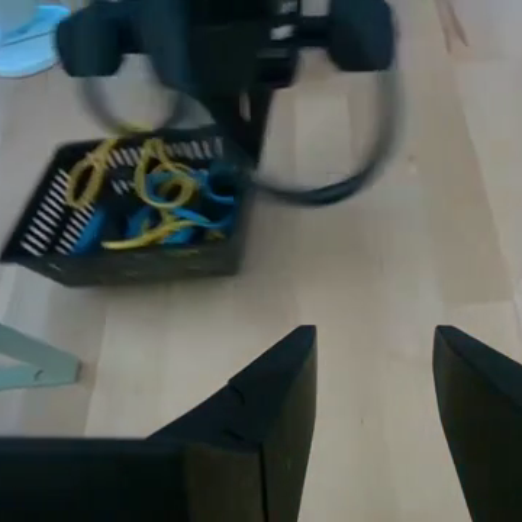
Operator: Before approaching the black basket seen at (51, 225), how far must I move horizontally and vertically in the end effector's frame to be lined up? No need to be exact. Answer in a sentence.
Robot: The in-plane displacement from the gripper axis to the black basket seen at (51, 225) amounts to 21 centimetres to the left and 3 centimetres down.
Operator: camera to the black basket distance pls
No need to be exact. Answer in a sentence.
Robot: The depth is 33 centimetres.
